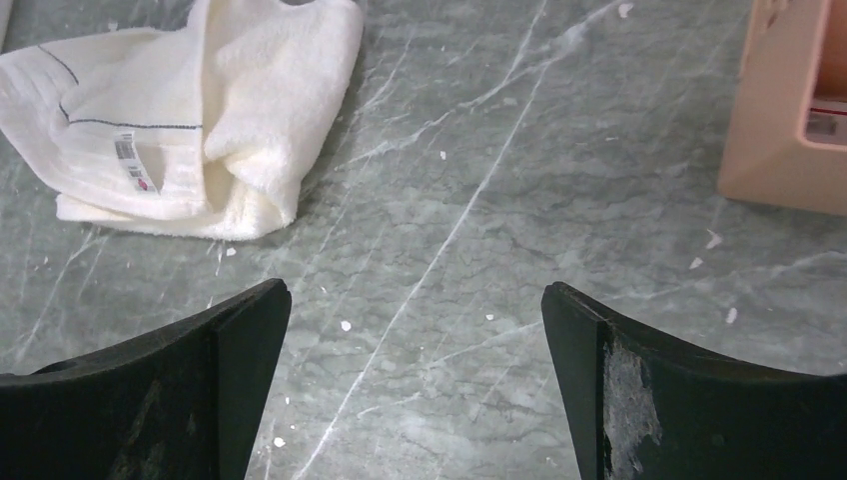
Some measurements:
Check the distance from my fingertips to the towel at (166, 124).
262 mm
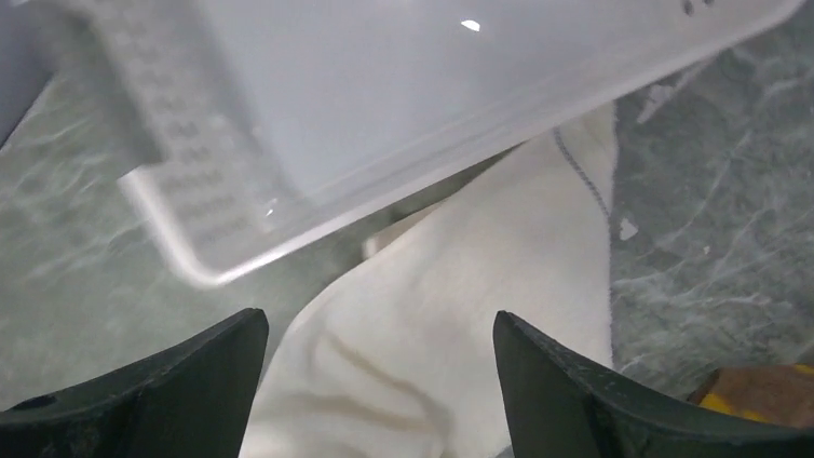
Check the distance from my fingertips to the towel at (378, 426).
201 mm
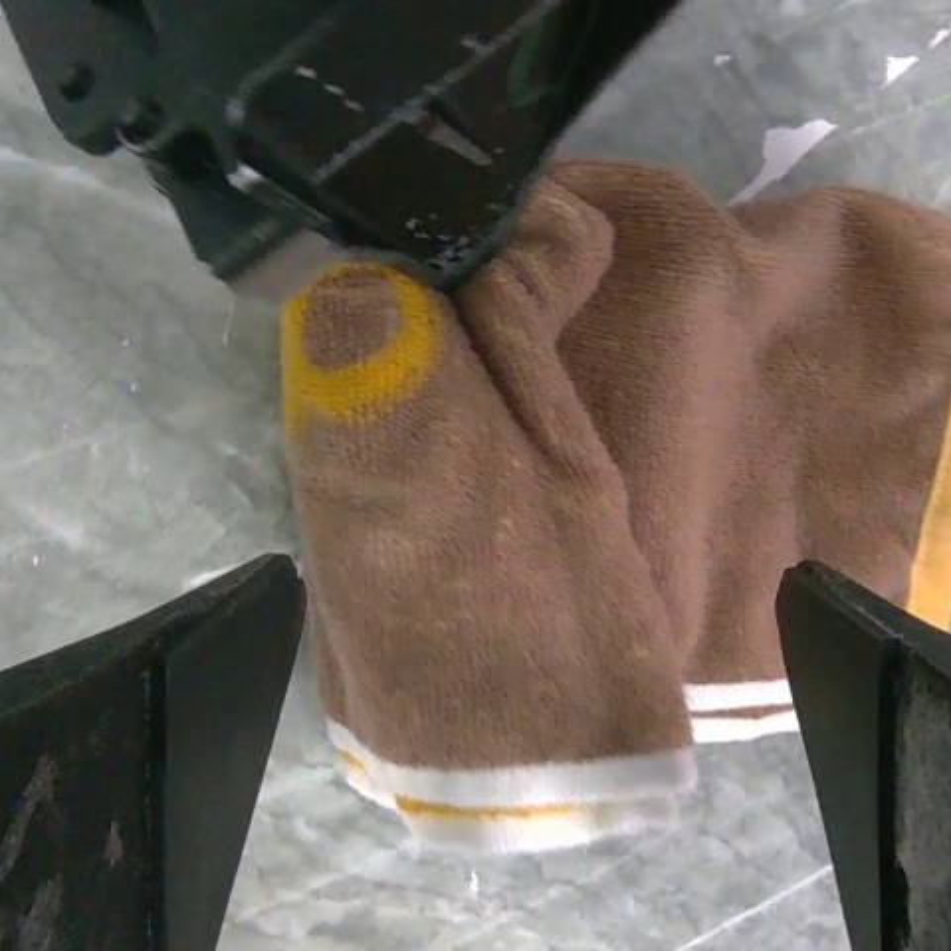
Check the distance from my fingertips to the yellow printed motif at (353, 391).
45 mm
